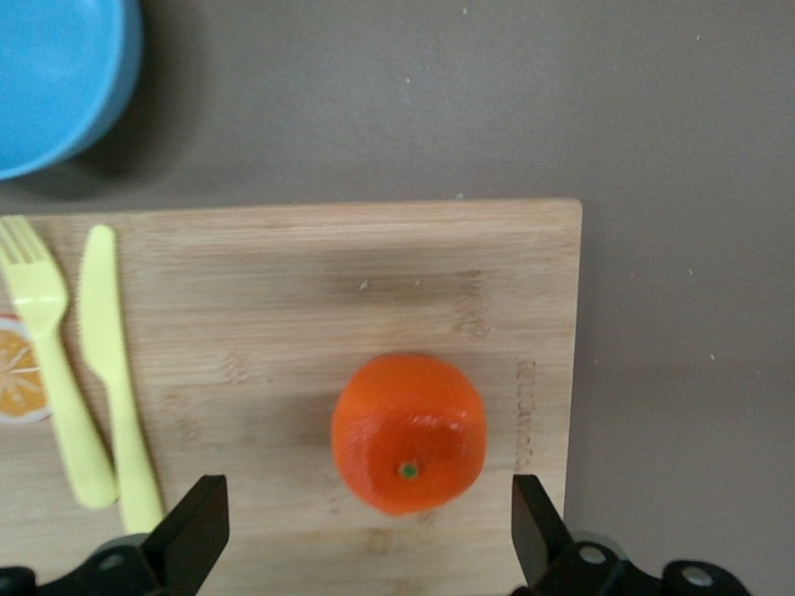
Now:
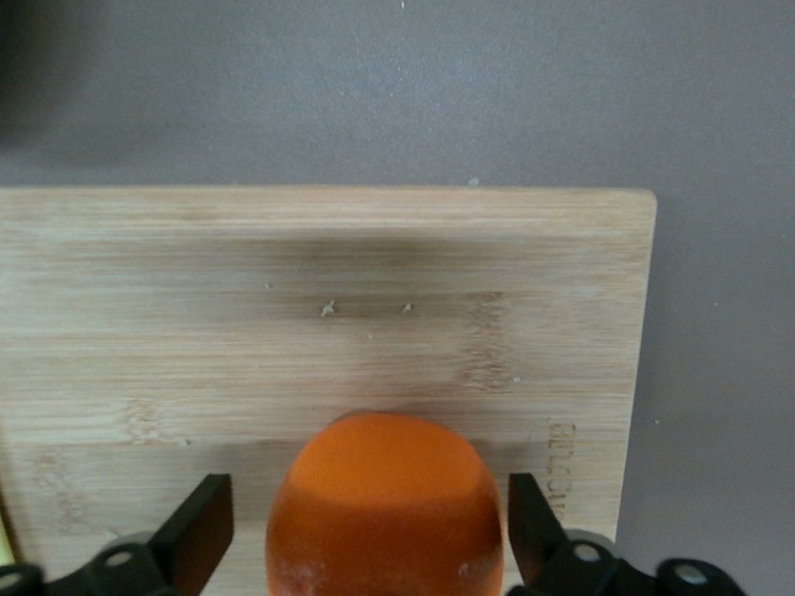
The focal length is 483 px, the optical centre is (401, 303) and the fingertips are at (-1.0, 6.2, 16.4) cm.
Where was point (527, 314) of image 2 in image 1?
[498, 285]
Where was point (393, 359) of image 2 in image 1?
[408, 318]
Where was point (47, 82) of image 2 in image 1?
[171, 138]
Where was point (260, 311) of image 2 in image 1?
[318, 288]
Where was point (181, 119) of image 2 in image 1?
[261, 161]
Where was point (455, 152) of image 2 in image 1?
[446, 176]
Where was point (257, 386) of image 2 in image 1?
[316, 340]
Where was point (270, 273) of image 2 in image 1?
[324, 262]
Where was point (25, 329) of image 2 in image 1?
[160, 305]
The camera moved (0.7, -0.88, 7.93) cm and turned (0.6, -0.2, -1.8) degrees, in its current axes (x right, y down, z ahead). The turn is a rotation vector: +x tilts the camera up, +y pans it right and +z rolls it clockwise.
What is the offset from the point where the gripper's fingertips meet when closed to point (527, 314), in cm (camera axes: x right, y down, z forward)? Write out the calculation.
Match in image 1: (498, 285)
Lens distortion: small
Without the rotation = (498, 285) rotated by (-0.6, 0.2, 1.8) degrees = (500, 293)
Disparity in x = 500 - 527 = -27 px
Pixels from centre = 500 - 401 = 99 px
Depth = (focal length * move right - pixels from centre * move ahead) / disparity = (483 * 0.7 - 99 * 7.93) / (-27) = (338.1 - 785.07) / (-27) = -446.97 / (-27) = 16.6 cm
Right of the camera = (x - centre x) * depth / focal length = (527 - 401) * 16.6 / 483 = 4.3 cm
Down from the camera = (y - centre y) * depth / focal length = (314 - 303) * 16.6 / 483 = 0.4 cm
Offset = (right, down, depth) - fingertips = (4.3, 0.4, 16.6) - (-1.0, 6.2, 16.4) = (5.3, -5.8, 0.2) cm
Would closing now pinch that exact spot? no
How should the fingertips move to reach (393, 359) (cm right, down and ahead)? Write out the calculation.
Match in image 1: (408, 318)
Lens distortion: small
Without the rotation = (408, 318) rotated by (-0.6, 0.2, 1.8) degrees = (409, 323)
Disparity in y = 323 - 359 = -36 px
Pixels from centre = 323 - 303 = 20 px
Depth = (focal length * move down - pixels from centre * move ahead) / disparity = (483 * (-0.88) - 20 * 7.93) / (-36) = (-425.04 - 158.6) / (-36) = -583.64 / (-36) = 16.2 cm
Right of the camera = (x - centre x) * depth / focal length = (393 - 401) * 16.2 / 483 = -0.3 cm
Down from the camera = (y - centre y) * depth / focal length = (359 - 303) * 16.2 / 483 = 1.9 cm
Offset = (right, down, depth) - fingertips = (-0.3, 1.9, 16.2) - (-1.0, 6.2, 16.4) = (0.7, -4.3, -0.2) cm
Would closing now pinch that exact spot? no
